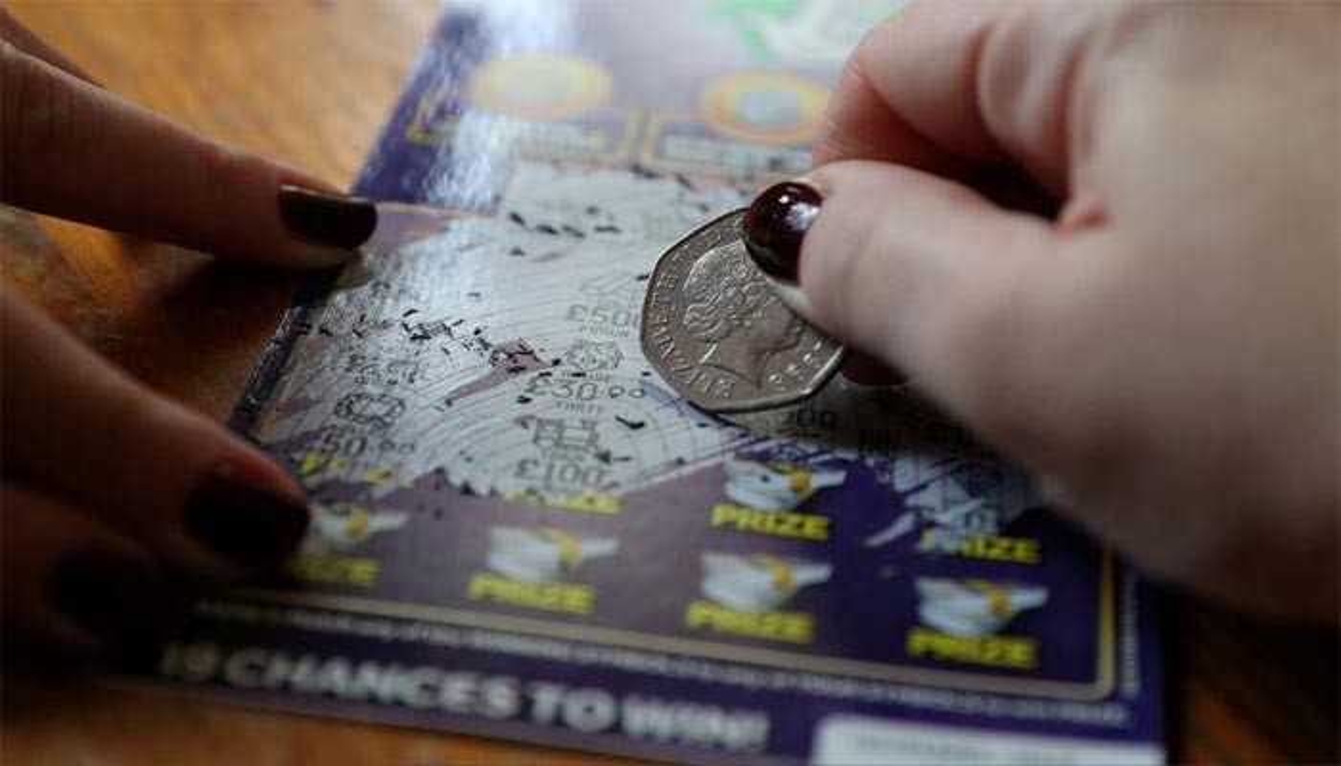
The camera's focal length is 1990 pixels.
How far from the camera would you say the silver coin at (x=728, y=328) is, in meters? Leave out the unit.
0.25

